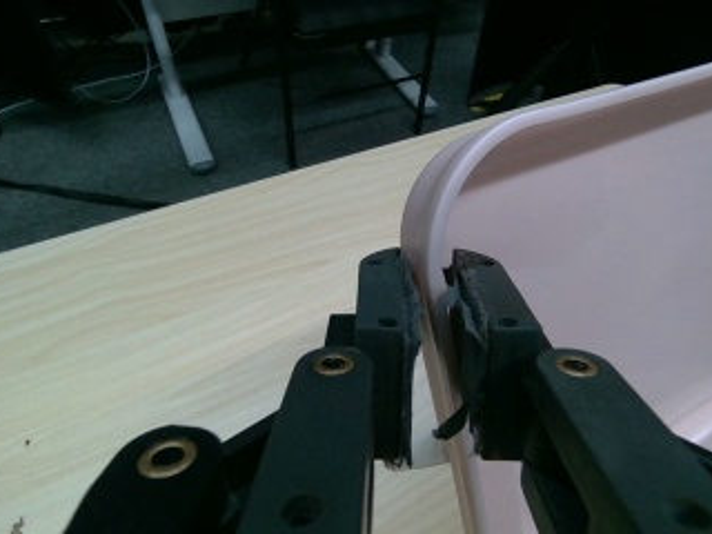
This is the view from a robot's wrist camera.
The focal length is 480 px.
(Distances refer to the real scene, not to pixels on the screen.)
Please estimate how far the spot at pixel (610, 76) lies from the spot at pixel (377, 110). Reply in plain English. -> distance from the spot at pixel (610, 76) to the spot at pixel (377, 110) is roughly 71.8cm
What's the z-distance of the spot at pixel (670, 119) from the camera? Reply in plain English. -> From the lens, the spot at pixel (670, 119) is about 15.2cm away.
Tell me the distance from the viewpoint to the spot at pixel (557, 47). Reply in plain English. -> Seen from the camera, the spot at pixel (557, 47) lies at a depth of 131.8cm.
